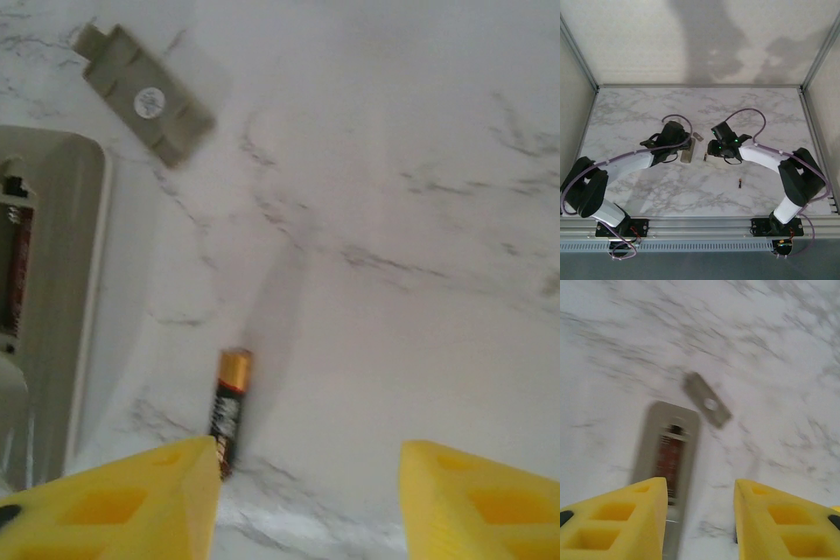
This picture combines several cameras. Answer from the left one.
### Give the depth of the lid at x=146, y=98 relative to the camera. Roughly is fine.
17 centimetres.

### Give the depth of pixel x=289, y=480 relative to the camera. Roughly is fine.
15 centimetres.

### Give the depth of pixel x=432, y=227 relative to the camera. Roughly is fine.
13 centimetres.

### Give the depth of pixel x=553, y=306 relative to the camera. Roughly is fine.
12 centimetres.

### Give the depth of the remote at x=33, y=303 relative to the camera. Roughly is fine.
16 centimetres.

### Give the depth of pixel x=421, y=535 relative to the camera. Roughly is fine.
8 centimetres.

